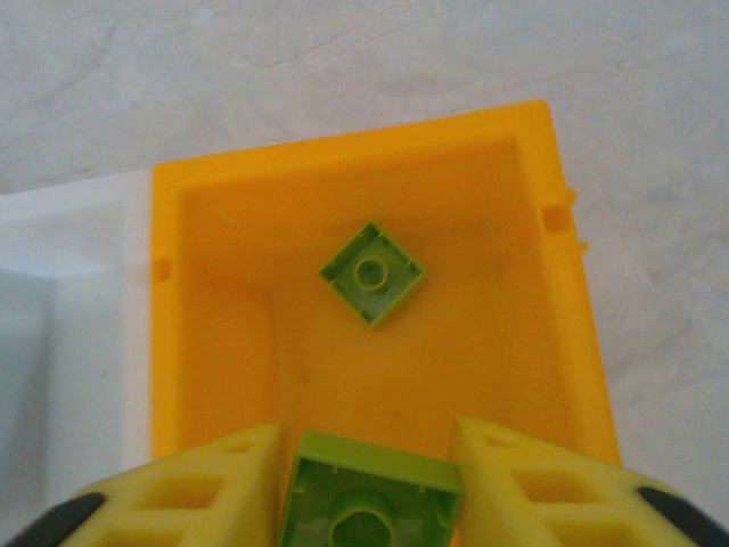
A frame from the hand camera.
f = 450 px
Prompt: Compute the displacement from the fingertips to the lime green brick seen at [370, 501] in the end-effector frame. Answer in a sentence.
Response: It's 0.0 inches right, 0.1 inches down and 0.5 inches back.

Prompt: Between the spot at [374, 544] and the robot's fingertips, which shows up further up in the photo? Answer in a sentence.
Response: In the photo, the robot's fingertips appear further up.

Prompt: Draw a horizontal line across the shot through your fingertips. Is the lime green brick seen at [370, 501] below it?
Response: Yes.

